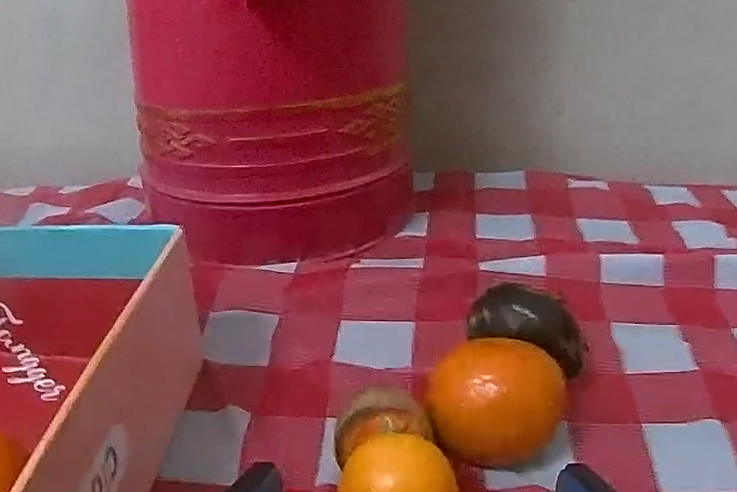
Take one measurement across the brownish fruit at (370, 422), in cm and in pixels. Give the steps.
Actual size ≈ 2.7 cm
Edges: (334, 434), (422, 406)
Size in pixels = √((422 - 334)² + (434 - 406)²) = 92 px
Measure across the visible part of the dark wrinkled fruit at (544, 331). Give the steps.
Actual size ≈ 4.1 cm
Edges: (474, 301), (586, 349)
Size in pixels = √((586 - 474)² + (349 - 301)²) = 122 px
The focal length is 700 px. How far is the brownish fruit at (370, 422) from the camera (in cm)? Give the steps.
Distance = focal length · actual size / size in pixels = 700 · 2.7 / 92 = 20.5 cm
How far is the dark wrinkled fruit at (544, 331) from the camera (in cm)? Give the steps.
Distance = focal length · actual size / size in pixels = 700 · 4.1 / 122 = 23.5 cm
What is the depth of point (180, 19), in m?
0.274
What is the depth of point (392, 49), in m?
0.324
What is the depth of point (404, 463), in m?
0.172
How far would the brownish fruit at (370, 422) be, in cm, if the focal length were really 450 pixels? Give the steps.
Distance = focal length · actual size / size in pixels = 450 · 2.7 / 92 = 13.2 cm
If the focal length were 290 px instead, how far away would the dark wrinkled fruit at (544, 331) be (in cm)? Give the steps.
Distance = focal length · actual size / size in pixels = 290 · 4.1 / 122 = 9.7 cm
